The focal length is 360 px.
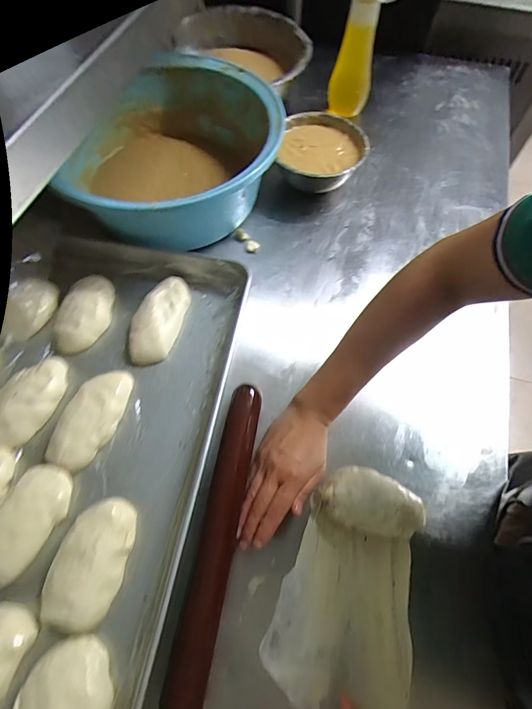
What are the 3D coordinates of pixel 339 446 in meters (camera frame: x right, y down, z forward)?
(0.093, 0.115, 0.447)

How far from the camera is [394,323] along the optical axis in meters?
0.359

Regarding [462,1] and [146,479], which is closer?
[146,479]

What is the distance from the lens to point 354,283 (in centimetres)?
58.4

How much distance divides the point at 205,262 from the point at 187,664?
1.563ft

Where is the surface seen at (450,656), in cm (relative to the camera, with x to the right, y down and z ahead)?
(23.8, 38.8, 45.7)

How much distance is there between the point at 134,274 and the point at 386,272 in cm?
39.9

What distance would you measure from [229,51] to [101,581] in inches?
46.43

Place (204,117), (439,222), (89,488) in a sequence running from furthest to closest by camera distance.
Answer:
1. (204,117)
2. (439,222)
3. (89,488)

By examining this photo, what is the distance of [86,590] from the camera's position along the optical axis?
1.184 ft

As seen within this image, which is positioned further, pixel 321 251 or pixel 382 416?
pixel 321 251

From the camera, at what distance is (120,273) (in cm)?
56.4

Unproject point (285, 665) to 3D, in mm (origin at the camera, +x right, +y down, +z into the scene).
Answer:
(20, 308, 352)

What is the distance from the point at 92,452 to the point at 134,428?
5.4cm

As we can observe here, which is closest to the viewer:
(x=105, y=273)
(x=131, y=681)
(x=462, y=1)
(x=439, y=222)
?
(x=131, y=681)

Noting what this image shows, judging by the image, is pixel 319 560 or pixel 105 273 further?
pixel 105 273

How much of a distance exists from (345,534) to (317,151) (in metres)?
0.600

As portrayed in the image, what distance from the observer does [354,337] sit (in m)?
0.400

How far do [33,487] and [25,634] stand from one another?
13.9 cm

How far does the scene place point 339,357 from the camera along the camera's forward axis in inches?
16.26

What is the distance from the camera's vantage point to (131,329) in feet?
1.631

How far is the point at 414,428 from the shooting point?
0.456 metres

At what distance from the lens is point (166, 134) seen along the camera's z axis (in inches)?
29.10
